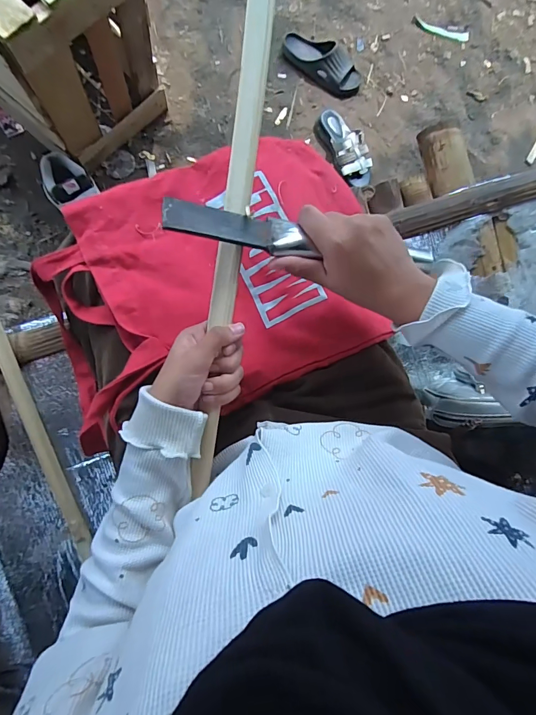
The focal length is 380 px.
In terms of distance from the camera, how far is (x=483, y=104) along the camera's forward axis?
1.246m

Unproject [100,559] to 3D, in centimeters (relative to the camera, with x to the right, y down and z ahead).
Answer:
(-14.6, 17.6, 33.4)

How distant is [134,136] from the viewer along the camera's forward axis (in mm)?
1066

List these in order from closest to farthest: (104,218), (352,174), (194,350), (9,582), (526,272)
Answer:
(194,350) → (104,218) → (9,582) → (526,272) → (352,174)

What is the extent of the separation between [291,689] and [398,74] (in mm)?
1519

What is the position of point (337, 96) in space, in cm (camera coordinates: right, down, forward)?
(20.9, -78.9, 115.9)

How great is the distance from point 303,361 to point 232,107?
3.240 feet

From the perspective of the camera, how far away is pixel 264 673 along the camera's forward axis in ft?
0.497

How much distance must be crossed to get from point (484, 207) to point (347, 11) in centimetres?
106.4

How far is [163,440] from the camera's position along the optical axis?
1.087 ft

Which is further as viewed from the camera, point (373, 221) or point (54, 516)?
point (54, 516)

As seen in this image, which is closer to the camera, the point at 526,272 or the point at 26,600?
the point at 26,600

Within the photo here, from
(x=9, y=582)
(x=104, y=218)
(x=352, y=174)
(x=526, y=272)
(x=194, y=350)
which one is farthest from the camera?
(x=352, y=174)

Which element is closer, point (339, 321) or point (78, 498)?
point (339, 321)

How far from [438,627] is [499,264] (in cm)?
56.4

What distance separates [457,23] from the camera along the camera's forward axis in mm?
1274

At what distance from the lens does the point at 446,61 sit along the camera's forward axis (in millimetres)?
1253

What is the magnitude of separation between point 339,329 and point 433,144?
365 mm

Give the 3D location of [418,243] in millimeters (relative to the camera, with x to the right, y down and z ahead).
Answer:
(226, -171, 575)

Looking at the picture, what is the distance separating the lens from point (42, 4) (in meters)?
0.636

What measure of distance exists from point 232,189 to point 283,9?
4.019ft

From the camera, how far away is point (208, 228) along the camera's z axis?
1.056 ft

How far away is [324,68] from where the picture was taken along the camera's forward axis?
3.691 ft
